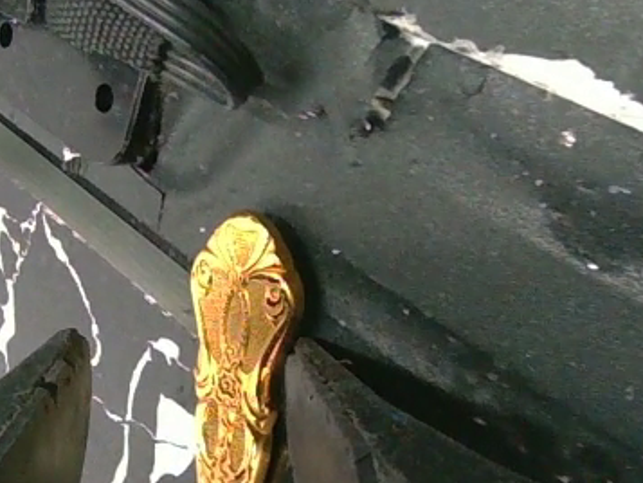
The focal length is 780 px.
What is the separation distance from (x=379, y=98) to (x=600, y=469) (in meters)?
0.07

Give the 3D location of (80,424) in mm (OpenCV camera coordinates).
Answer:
(-42, 32, 132)

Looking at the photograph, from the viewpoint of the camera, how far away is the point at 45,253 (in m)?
0.19

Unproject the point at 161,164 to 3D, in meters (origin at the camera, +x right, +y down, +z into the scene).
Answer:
(-0.035, -0.017, 0.167)

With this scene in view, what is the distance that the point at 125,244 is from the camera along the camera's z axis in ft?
0.57

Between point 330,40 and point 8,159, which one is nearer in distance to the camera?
point 330,40

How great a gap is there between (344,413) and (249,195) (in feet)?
0.20

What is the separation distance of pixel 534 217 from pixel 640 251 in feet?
0.05

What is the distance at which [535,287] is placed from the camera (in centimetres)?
12.2

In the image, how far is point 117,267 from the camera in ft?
0.57

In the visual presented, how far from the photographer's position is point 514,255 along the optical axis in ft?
0.40

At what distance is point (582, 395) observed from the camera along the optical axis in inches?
4.71

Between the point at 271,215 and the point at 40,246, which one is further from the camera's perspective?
the point at 40,246

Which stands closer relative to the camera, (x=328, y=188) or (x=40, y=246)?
(x=328, y=188)

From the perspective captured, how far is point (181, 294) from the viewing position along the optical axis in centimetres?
16.5

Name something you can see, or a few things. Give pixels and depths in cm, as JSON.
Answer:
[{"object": "gold utensil", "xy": [244, 339], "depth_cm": 14.6}]

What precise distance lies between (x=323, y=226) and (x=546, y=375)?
0.148 feet

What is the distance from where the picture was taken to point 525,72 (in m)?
0.12
